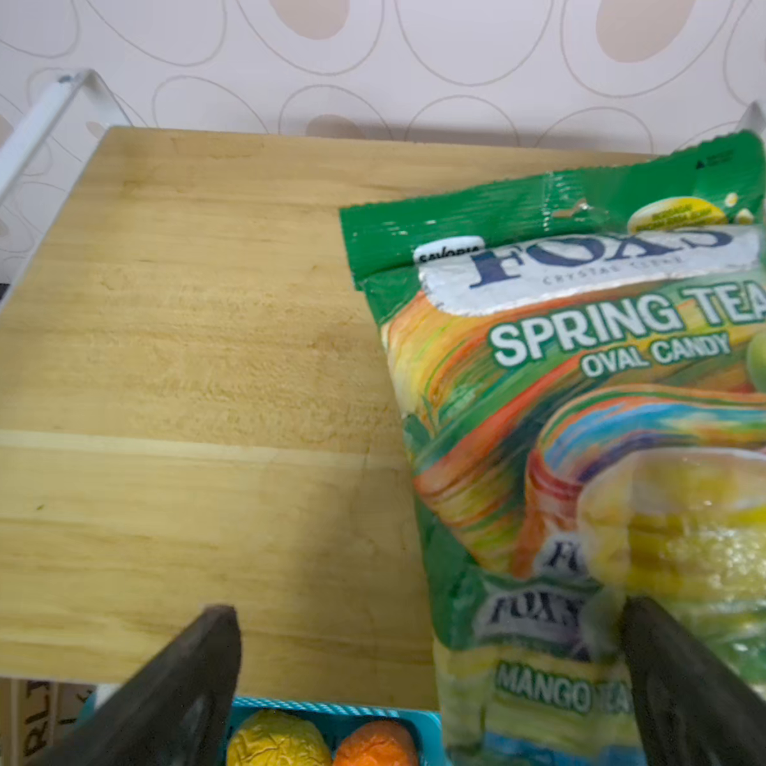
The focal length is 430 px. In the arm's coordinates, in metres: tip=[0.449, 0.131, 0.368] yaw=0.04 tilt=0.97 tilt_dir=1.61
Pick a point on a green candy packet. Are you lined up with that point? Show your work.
Green candy packet: at (614, 398)
Where the gripper would land if it went straight down: (426, 624)
Gap right in the image ≈ 0.043 m
Gap up in the image ≈ 0.041 m
Image right, in the arm's axes = (cos(yaw), sin(yaw)) = (cos(0.04), sin(0.04)) = (0.999, 0.040)
Image up, in the arm's axes = (-sin(yaw), cos(yaw)) = (-0.040, 0.999)
Move = gap right * image right + gap up * image up = 0.043 * (0.999, 0.040) + 0.041 * (-0.040, 0.999) = (0.041, 0.043) m
Target = tip + move = (0.449, 0.131) + (0.041, 0.043) = (0.490, 0.174) m
Distance to move = sqrt(0.041^2 + 0.043^2) = 0.059 m
Lined up (within 0.02 m)? 0.059 >= 0.02, so no
